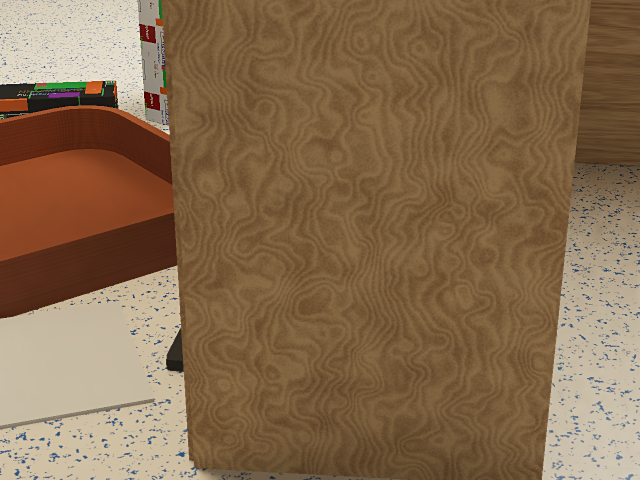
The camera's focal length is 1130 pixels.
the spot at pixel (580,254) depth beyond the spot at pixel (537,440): 8.8 in
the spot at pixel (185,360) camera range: 19.5 in
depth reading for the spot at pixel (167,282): 26.8 in
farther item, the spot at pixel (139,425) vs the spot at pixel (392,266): the spot at pixel (139,425)
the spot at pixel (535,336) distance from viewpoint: 18.5 in
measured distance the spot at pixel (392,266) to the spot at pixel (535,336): 2.6 in
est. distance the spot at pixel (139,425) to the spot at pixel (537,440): 7.4 in
